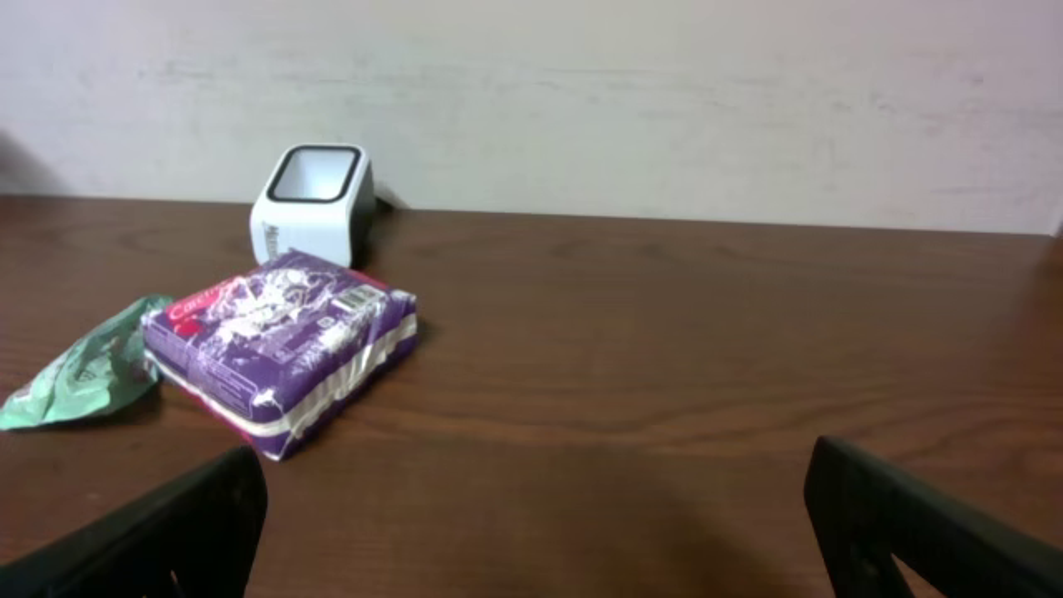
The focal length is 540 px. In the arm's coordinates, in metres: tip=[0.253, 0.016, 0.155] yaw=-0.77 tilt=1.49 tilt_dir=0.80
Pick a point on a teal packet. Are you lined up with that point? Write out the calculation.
Teal packet: pixel (97, 376)
Going straight down, the gripper lands: below the picture
Error right in the picture ≈ -0.247 m
Error up in the picture ≈ 0.174 m
Picture right, in the arm's axes = (cos(yaw), sin(yaw)) = (cos(-0.77), sin(-0.77)) = (0.718, -0.696)
Picture up, in the arm's axes = (-sin(yaw), cos(yaw)) = (0.696, 0.718)
Move = error right × picture right + error up × picture up = -0.247 × (0.718, -0.696) + 0.174 × (0.696, 0.718) = (-0.056, 0.297) m
Target = tip + move = (0.253, 0.016) + (-0.056, 0.297) = (0.197, 0.313) m
Length of the move = √((-0.056)² + 0.297²) = 0.302 m
Lined up (within 0.02 m)? 0.302 ≥ 0.02, so no
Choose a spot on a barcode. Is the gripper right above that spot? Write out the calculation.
Barcode: pixel (356, 298)
Going straight down, the gripper lands: below the picture
Error right in the picture ≈ -0.111 m
Error up in the picture ≈ 0.231 m
Picture right, in the arm's axes = (cos(yaw), sin(yaw)) = (cos(-0.77), sin(-0.77)) = (0.718, -0.696)
Picture up, in the arm's axes = (-sin(yaw), cos(yaw)) = (0.696, 0.718)
Move = error right × picture right + error up × picture up = -0.111 × (0.718, -0.696) + 0.231 × (0.696, 0.718) = (0.081, 0.243) m
Target = tip + move = (0.253, 0.016) + (0.081, 0.243) = (0.334, 0.259) m
Length of the move = √(0.081² + 0.243²) = 0.256 m
Lined up (within 0.02 m)? 0.256 ≥ 0.02, so no
